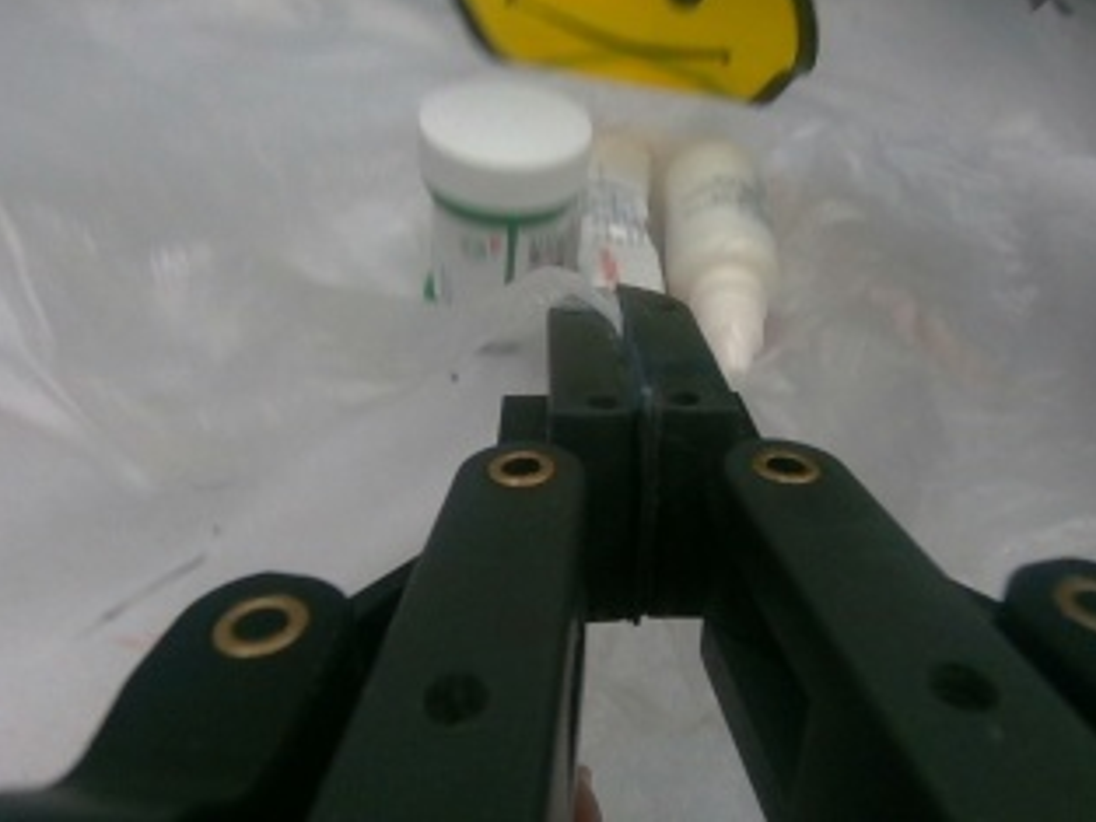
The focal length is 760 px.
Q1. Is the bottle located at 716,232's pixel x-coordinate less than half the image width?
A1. no

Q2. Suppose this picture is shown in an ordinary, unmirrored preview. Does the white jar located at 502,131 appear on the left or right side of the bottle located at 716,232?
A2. left

